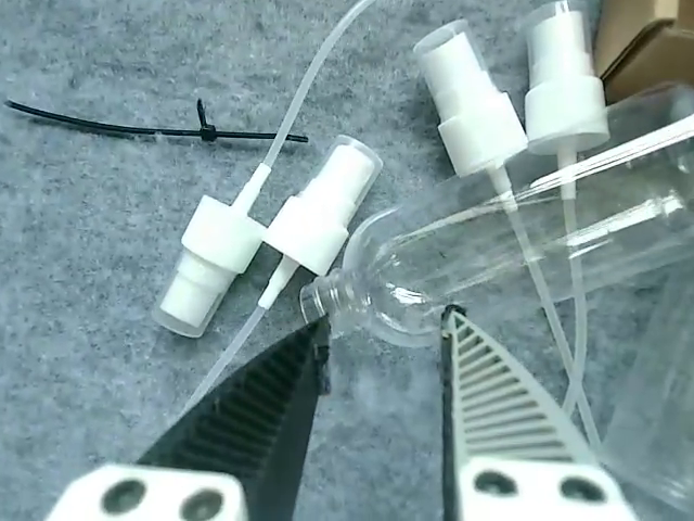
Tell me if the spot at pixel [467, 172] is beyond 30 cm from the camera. No
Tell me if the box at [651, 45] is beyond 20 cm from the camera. No
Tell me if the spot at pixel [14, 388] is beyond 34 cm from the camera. No
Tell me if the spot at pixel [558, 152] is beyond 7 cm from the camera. Yes
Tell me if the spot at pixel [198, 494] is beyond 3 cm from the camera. Yes
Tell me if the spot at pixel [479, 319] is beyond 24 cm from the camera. No
